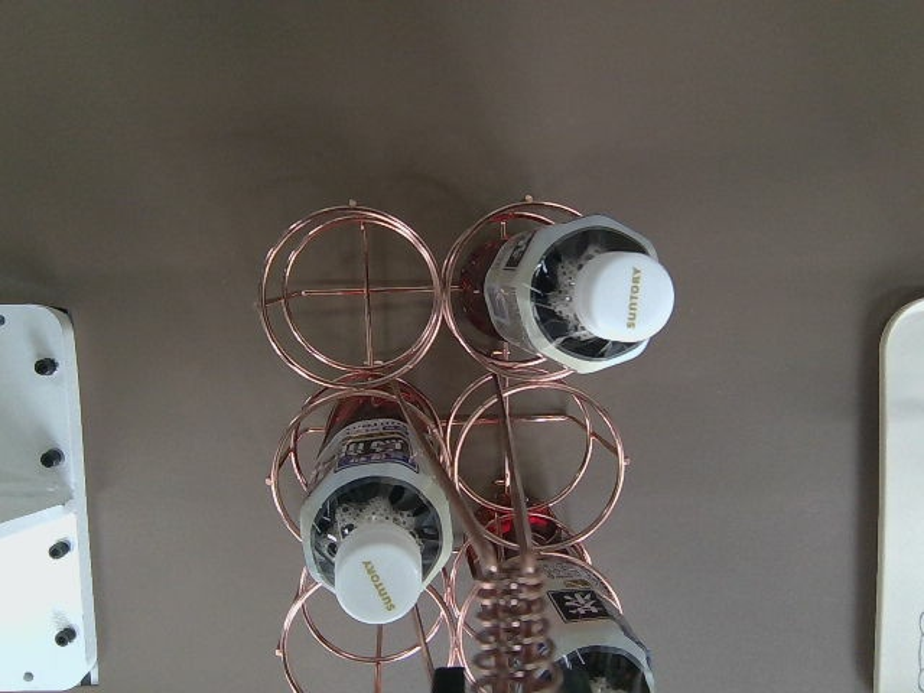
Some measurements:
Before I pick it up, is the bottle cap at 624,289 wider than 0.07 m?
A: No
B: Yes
A
